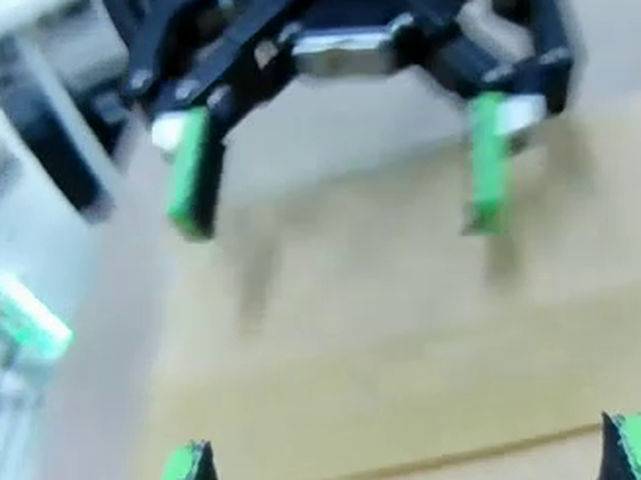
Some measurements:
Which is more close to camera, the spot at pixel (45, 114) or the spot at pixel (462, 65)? The spot at pixel (462, 65).
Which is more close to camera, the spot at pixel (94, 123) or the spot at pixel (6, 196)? The spot at pixel (6, 196).
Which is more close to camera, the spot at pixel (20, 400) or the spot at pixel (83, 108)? The spot at pixel (20, 400).
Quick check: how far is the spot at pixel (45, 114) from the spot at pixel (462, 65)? Approximately 187.1 centimetres.
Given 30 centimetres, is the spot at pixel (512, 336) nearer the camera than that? Yes.
